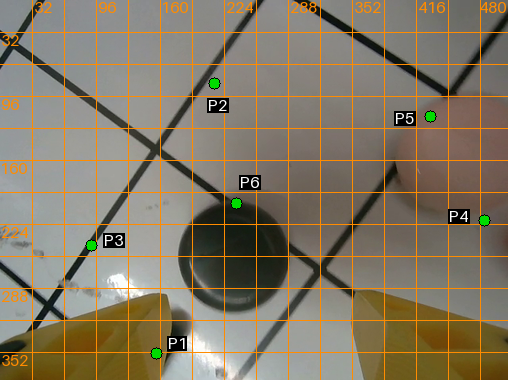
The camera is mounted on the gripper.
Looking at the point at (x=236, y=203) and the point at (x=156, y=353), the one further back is the point at (x=236, y=203).
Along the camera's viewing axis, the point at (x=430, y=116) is 12.7 centimetres out.
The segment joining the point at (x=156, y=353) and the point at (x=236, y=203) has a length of 7.0 centimetres.
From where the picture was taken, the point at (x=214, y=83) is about 15.4 centimetres away.
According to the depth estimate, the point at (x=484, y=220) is 14.0 centimetres from the camera.
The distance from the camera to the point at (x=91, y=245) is 16.0 centimetres.
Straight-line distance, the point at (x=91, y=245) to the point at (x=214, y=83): 10.3 centimetres.
